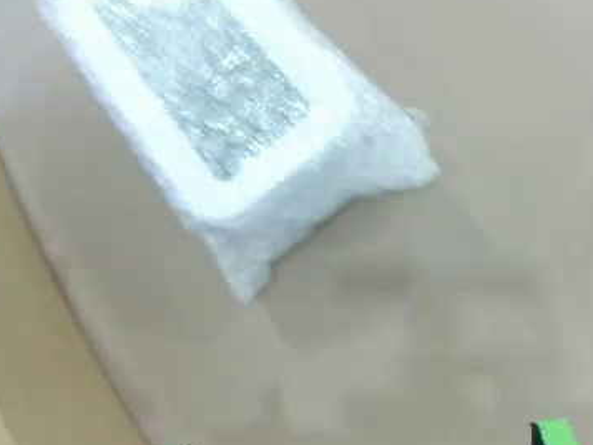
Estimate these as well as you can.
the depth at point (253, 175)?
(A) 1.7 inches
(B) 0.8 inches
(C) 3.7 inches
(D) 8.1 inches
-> D
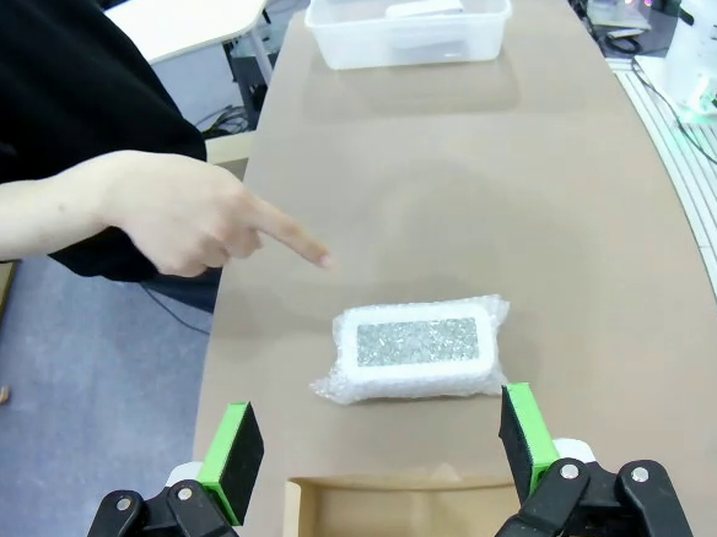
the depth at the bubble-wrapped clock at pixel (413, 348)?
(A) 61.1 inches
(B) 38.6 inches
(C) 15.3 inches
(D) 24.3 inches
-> C
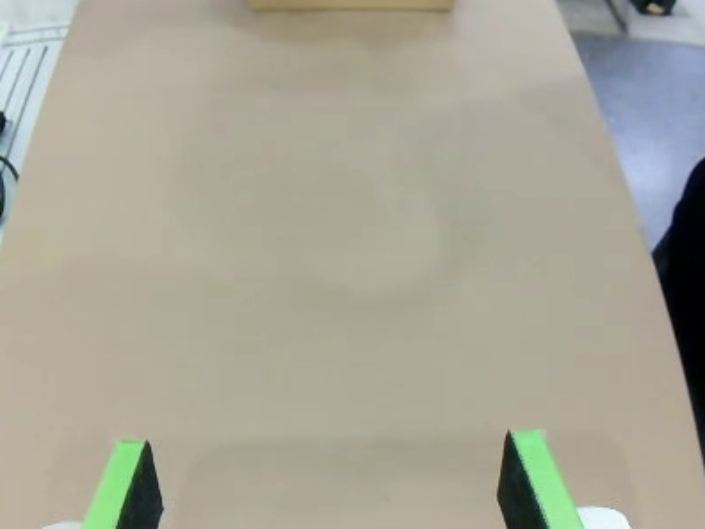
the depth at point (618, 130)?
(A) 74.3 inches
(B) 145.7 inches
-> A
